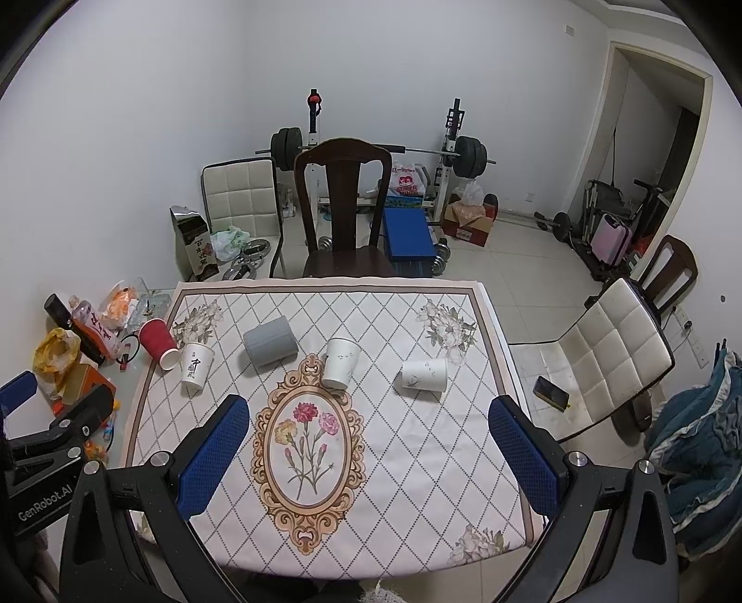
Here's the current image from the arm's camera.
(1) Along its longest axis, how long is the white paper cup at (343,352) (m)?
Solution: Roughly 0.098 m at its longest.
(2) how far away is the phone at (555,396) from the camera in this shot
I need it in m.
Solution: Looks like 0.856 m.
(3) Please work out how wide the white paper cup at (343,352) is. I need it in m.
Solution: Looks like 0.057 m.
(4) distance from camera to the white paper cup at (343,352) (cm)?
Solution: Around 54.8 cm.
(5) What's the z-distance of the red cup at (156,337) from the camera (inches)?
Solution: About 20.8 in.
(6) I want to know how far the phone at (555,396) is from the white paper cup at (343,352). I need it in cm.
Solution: Around 82.3 cm, point to point.
